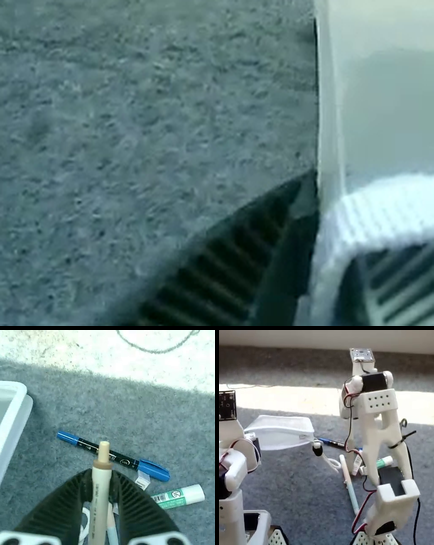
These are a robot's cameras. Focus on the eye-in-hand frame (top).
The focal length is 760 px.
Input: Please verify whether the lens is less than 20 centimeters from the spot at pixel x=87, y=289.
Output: No
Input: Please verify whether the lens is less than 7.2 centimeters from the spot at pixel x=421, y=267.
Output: No
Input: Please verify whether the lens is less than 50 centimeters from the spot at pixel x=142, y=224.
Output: Yes
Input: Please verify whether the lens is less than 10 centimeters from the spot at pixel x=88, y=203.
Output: No
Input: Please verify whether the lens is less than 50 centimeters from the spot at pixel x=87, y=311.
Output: Yes
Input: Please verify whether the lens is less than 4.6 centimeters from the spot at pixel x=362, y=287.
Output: No
